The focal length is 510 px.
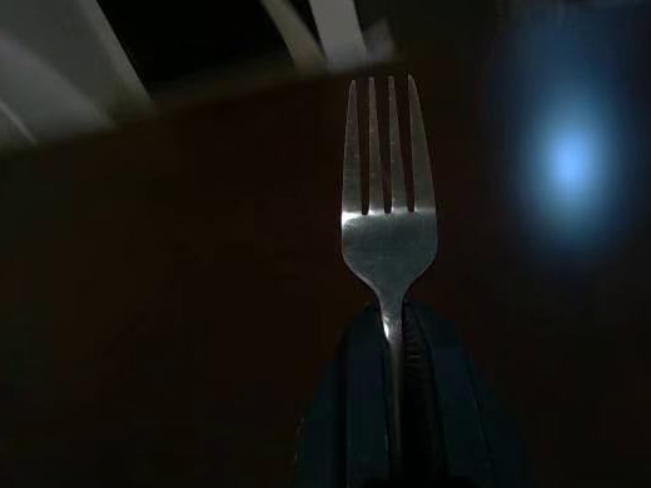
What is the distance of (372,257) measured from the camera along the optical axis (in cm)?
11.8

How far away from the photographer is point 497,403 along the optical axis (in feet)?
0.249

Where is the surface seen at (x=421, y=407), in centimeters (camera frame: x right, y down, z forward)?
(1.5, 2.5, 7.7)

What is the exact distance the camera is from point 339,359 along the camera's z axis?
8.6 centimetres

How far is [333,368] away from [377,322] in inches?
0.61

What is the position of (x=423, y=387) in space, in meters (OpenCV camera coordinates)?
(0.016, 0.023, 0.080)

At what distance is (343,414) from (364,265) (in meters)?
0.048

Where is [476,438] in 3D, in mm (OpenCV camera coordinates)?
(21, 28, 71)

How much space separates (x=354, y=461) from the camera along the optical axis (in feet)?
0.222

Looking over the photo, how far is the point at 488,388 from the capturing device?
0.078 m

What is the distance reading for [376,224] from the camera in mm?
124

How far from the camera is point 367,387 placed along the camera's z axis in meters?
0.077

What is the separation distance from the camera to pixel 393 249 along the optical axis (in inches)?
4.65

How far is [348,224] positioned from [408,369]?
0.165 ft

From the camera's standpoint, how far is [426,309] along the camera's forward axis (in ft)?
0.323

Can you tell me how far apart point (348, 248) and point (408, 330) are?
0.108 ft
